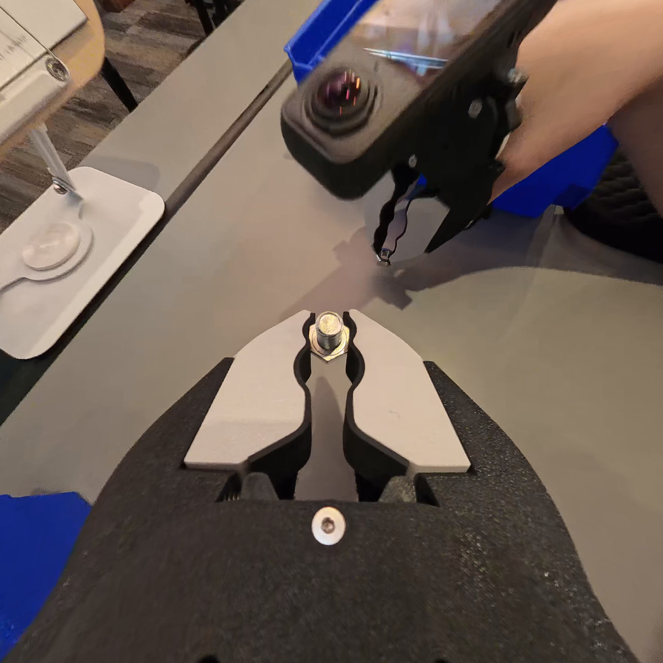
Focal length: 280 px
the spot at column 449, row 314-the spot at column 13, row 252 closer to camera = The spot at column 449, row 314
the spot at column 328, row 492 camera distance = 21.9 centimeters
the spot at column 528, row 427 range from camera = 22.5 centimeters
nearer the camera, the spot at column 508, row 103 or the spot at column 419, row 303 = The spot at column 508, row 103
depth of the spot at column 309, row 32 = 26.5 centimeters
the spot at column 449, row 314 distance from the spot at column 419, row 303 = 2.9 centimeters
